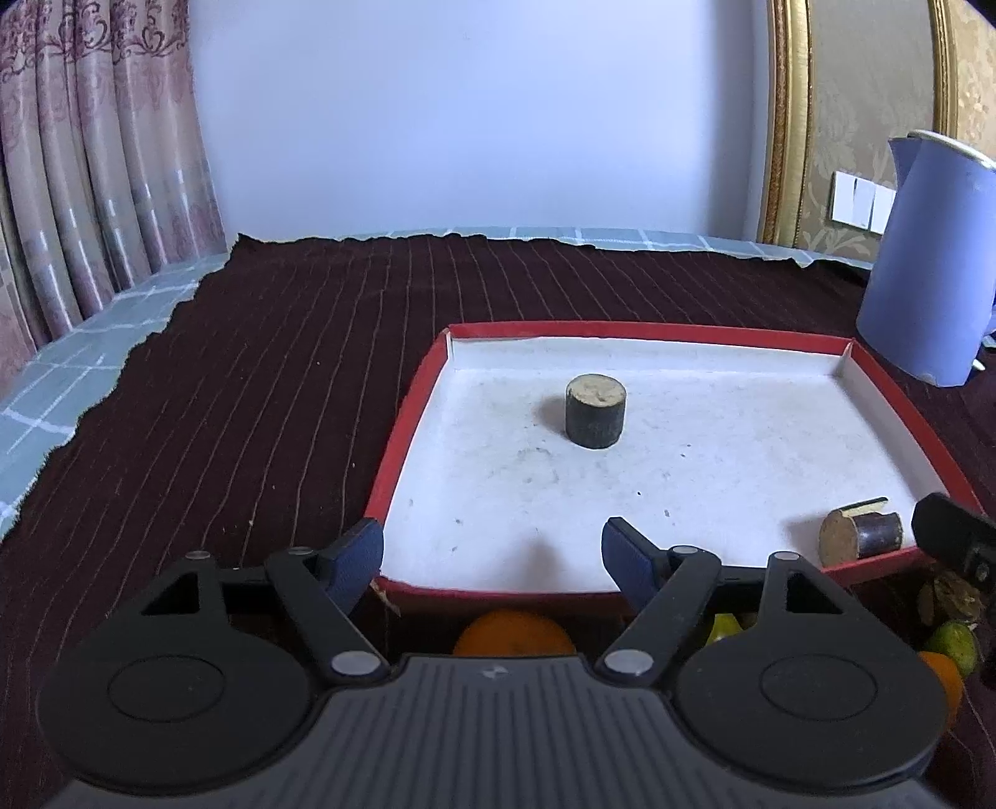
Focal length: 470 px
Work out which of the red-rimmed white tray at (408, 411) and the orange at (514, 632) is closer to the camera.
Answer: the orange
the dark cane-like stub at (595, 411), width
Answer: 32 millimetres
What is the direct line distance between the red-rimmed white tray at (408, 411) and the dark cane-like stub at (595, 411)?
Answer: 95 millimetres
How far away from the viewer does the dark cane-like stub at (595, 411) sit?
Answer: 233 millimetres
